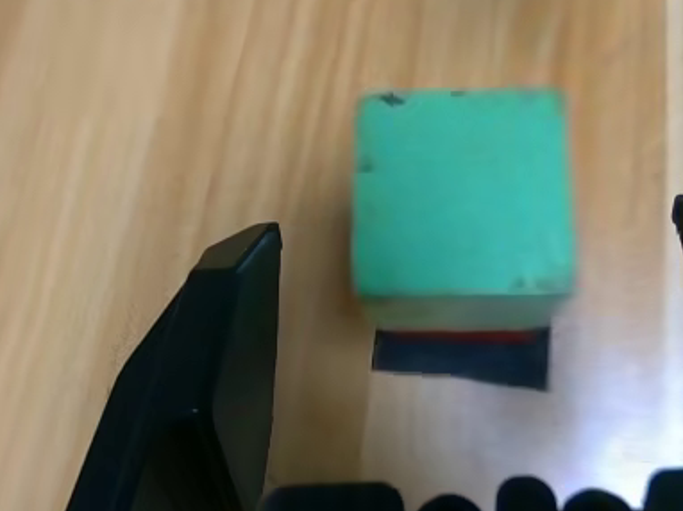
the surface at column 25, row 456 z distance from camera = 8.1 in.
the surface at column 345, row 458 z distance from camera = 7.7 in.
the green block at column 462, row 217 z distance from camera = 5.2 in.
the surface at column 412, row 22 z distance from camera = 9.1 in.
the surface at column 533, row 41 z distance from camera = 8.8 in.
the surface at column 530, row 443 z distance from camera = 7.6 in.
